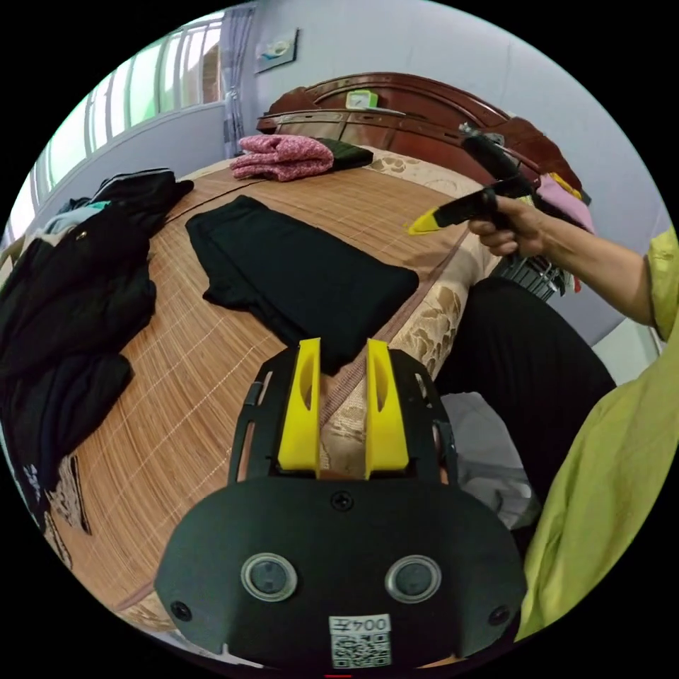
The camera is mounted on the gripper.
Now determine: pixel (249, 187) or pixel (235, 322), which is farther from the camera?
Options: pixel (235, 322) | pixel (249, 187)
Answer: pixel (249, 187)
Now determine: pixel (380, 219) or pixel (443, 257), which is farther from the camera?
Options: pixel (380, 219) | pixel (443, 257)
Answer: pixel (380, 219)
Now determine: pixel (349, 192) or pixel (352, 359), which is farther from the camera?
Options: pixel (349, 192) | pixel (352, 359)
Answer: pixel (349, 192)
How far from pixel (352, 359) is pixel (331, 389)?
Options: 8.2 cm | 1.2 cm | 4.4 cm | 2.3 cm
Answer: 4.4 cm
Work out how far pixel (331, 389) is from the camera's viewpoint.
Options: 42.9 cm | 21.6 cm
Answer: 21.6 cm
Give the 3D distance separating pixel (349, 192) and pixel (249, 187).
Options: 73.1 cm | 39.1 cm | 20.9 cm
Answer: 39.1 cm
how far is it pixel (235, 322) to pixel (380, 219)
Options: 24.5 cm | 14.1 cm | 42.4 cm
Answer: 42.4 cm
